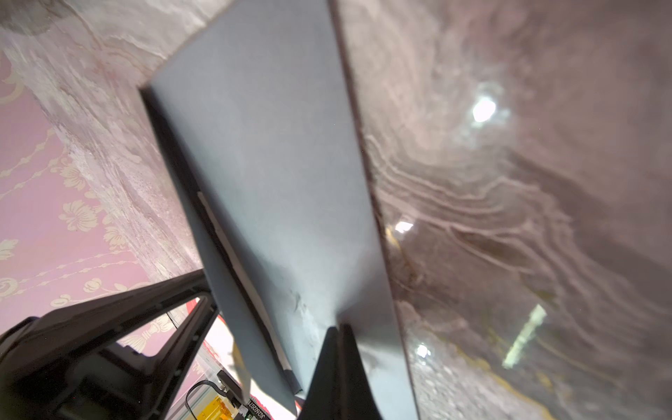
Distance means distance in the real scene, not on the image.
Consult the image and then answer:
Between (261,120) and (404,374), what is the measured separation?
0.331ft

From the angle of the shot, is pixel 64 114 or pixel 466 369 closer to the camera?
pixel 466 369

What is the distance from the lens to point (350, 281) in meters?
0.083

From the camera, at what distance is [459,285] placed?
2.39 inches

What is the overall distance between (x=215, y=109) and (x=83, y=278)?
0.536 m

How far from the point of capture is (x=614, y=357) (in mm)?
48

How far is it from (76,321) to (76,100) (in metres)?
0.168

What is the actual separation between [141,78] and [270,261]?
3.81 inches

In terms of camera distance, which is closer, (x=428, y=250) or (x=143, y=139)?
(x=428, y=250)

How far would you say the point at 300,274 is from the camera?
0.332ft

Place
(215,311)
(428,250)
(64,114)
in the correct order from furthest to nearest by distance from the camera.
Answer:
(64,114), (215,311), (428,250)

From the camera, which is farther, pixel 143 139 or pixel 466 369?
pixel 143 139

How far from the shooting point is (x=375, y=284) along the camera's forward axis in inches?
3.03

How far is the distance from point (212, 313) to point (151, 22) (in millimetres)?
126

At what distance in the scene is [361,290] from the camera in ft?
0.270

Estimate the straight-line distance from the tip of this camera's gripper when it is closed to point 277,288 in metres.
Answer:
0.042

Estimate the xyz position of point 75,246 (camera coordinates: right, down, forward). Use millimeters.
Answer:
(-435, 63, 392)

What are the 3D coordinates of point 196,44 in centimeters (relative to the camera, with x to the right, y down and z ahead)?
(-4.5, -4.8, 7.6)

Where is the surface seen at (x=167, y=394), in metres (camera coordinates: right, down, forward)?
(-0.082, 0.085, 0.114)

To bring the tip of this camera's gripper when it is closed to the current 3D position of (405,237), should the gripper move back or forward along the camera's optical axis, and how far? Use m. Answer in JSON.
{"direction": "back", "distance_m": 0.032}

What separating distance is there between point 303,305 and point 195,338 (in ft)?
0.214

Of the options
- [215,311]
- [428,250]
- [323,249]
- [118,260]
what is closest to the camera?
[428,250]

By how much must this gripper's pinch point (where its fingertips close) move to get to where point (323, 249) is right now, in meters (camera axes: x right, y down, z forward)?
(-0.005, -0.036, -0.011)

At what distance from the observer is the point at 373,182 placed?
0.061m

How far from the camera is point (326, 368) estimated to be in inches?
2.81

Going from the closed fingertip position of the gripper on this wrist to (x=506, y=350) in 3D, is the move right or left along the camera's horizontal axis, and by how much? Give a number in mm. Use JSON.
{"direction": "right", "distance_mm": 44}

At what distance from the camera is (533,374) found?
2.36 inches
